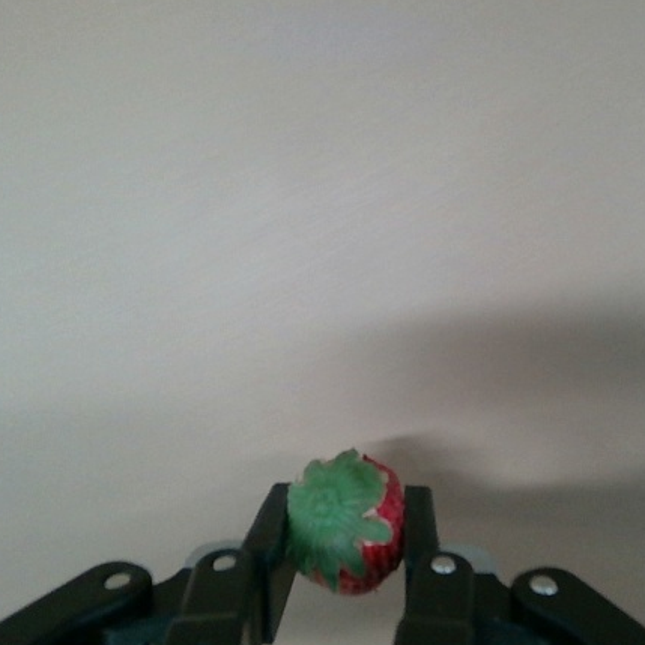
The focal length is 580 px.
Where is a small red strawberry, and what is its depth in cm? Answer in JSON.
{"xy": [354, 529], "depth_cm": 13.5}
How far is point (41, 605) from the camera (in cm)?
10.3
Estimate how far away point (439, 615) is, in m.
0.098
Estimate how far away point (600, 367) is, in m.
0.169
